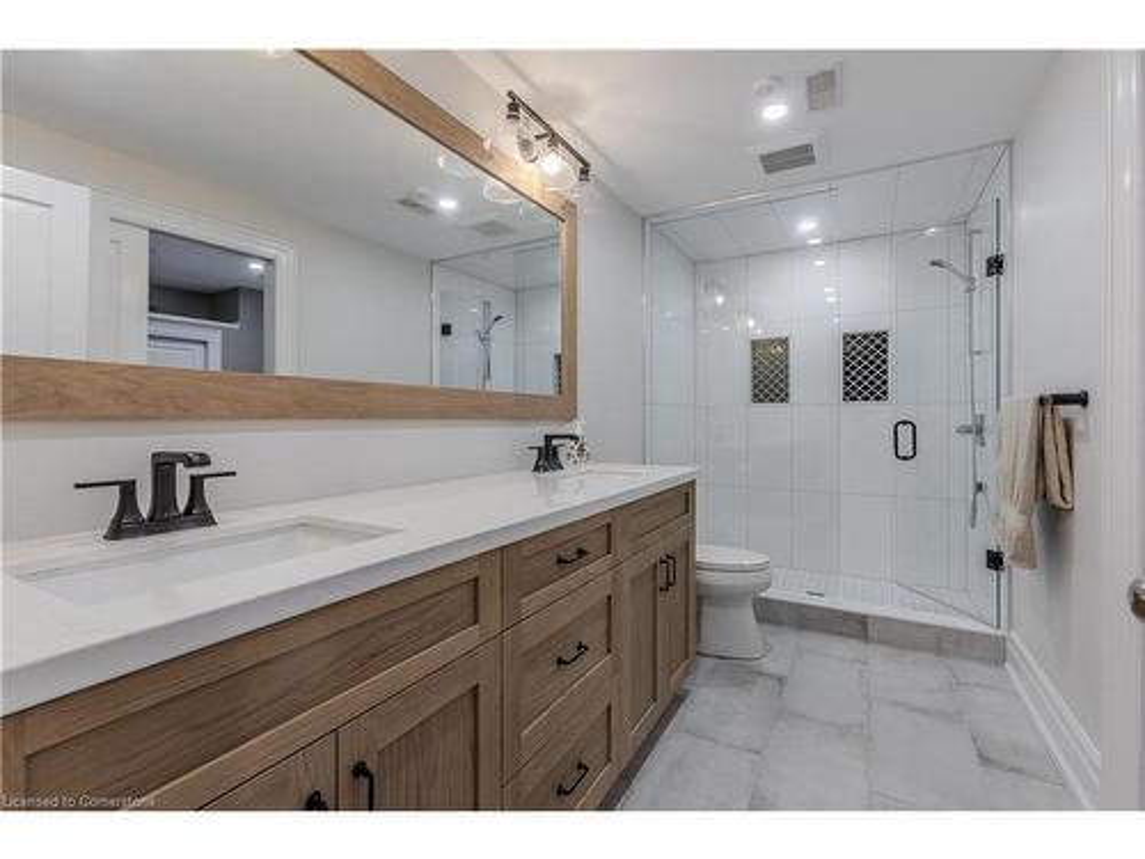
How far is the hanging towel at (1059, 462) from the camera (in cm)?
158.8
